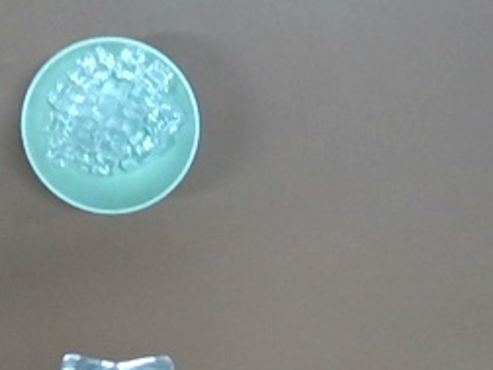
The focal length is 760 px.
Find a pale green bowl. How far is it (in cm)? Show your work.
Pixel: (45, 149)
Edge pixels: (20, 126), (200, 126)
Size in the image = 200 − 20 = 180 px
True size ≈ 13.7 cm
Depth = focal length × true size ÷ size in the image = 760 × 13.7 ÷ 180 = 57.8 cm
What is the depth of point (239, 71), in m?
0.614
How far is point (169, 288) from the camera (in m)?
0.650
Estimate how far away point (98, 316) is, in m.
0.656
